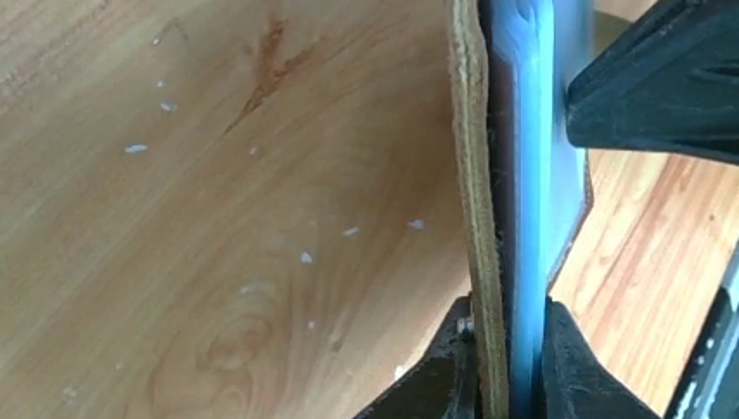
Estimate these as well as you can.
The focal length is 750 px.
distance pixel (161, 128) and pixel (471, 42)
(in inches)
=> 3.6 inches
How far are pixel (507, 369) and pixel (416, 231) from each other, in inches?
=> 4.3 inches
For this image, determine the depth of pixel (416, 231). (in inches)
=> 8.1 inches
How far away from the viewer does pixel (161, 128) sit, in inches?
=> 6.5 inches
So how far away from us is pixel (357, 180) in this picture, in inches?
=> 7.6 inches
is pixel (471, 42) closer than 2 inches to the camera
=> No
